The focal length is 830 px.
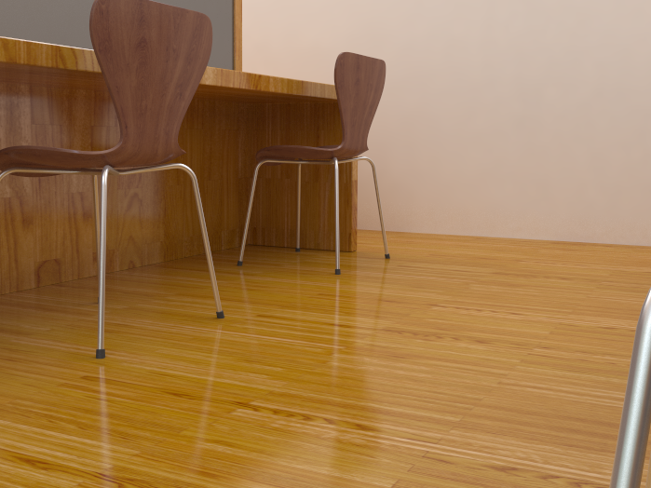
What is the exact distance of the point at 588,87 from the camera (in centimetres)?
338

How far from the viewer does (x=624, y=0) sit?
3.28 m

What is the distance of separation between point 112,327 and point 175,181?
109 cm

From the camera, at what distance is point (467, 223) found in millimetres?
3661

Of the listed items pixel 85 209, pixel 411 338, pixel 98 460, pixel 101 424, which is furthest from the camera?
pixel 85 209

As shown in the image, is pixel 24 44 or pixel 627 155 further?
pixel 627 155

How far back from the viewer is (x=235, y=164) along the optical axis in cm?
315

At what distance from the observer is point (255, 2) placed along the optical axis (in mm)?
4012

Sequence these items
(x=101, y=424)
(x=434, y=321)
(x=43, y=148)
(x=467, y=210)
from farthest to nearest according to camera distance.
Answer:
(x=467, y=210), (x=434, y=321), (x=43, y=148), (x=101, y=424)

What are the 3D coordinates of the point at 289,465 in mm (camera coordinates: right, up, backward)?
(-46, -279, -1052)

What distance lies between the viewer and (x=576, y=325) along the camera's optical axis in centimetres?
188

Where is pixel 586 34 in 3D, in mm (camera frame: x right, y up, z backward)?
(1056, 848, -3356)

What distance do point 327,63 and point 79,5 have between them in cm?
165

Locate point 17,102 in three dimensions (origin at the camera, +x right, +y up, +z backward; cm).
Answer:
(-82, 38, -217)

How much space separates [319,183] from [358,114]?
495 millimetres

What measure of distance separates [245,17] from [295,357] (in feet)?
9.29

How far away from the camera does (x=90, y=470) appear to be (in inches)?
40.3

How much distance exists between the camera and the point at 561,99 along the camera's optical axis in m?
3.43

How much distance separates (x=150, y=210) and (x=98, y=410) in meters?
1.52

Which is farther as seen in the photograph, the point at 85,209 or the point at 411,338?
the point at 85,209

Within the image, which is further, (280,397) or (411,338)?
(411,338)

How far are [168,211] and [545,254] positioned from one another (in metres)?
1.37

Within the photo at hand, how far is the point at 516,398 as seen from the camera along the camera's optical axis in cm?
134
